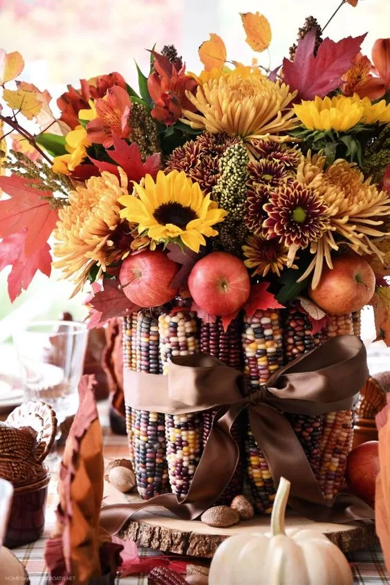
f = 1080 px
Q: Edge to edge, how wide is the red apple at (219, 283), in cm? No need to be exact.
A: 7
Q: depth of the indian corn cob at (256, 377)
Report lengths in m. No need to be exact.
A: 1.21
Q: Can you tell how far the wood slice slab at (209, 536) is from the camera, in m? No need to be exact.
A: 1.17
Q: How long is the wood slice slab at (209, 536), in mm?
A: 301
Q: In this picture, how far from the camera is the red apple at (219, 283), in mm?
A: 1148
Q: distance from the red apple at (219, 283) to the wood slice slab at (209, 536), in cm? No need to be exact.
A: 27
